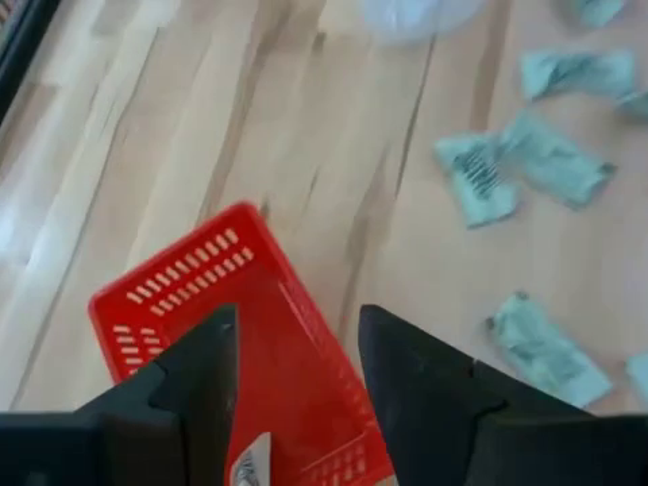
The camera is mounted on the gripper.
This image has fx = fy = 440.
forward gap from the fingertips along the tool axis to the red basket at pixel <224, 265> - 160 mm
L/R of the red basket at pixel <224, 265> w.r.t. gripper - left
